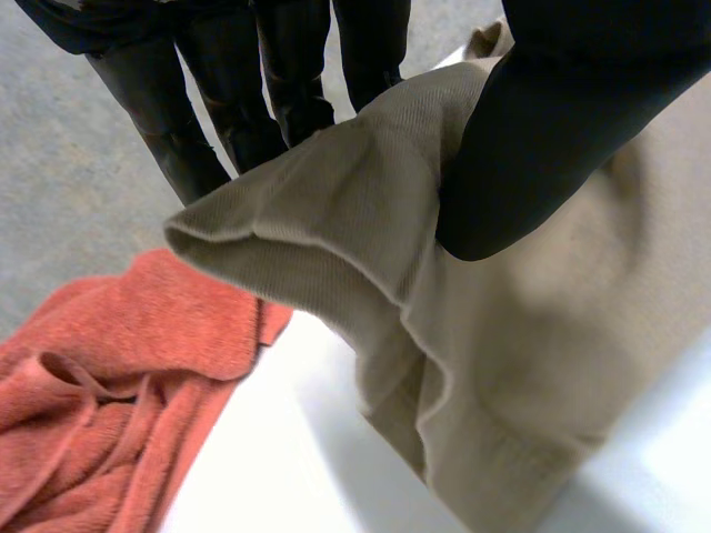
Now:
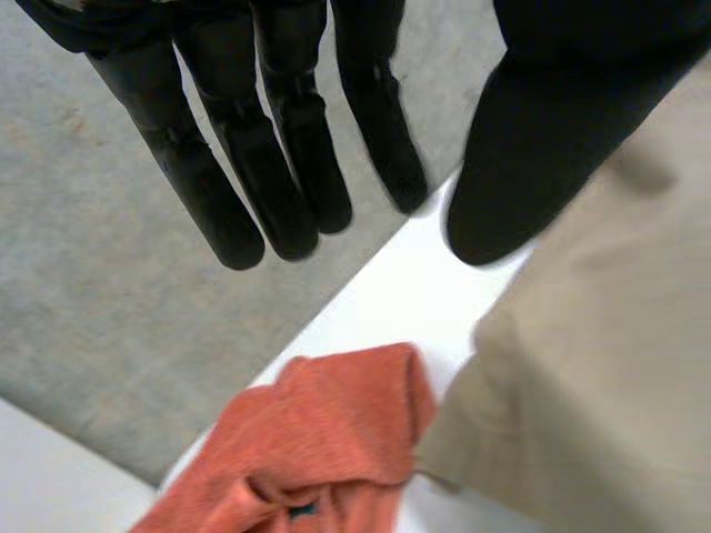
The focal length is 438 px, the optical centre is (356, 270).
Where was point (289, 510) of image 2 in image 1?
[101, 399]
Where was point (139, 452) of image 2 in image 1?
out of view
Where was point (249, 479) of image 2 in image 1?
[49, 355]
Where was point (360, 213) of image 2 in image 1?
hidden
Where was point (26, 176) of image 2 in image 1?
out of view
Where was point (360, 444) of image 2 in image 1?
[189, 332]
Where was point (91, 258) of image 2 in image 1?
out of view
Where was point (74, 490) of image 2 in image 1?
out of view
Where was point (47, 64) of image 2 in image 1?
out of view
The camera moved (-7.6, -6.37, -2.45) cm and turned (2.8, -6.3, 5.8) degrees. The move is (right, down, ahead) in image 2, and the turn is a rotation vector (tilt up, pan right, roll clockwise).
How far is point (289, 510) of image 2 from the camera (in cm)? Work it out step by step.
In image 1: (101, 399)
Lens distortion: small
Without the rotation = (101, 399) rotated by (-2.8, 6.3, -5.8) degrees = (173, 437)
Shift in x = 173 − 289 = -116 px
Pixels from centre = 173 − 356 = -183 px
Depth = (focal length × move right − pixels from centre × move ahead) / shift = (438 × (-7.6) − (-183) × (-2.45)) / (-116) = (-3328.8 − 448.35) / (-116) = -3777.15 / (-116) = 32.6 cm
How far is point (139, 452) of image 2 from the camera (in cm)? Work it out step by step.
In image 1: out of view, so can't triangulate
Depth by eye ≈ 63.5 cm
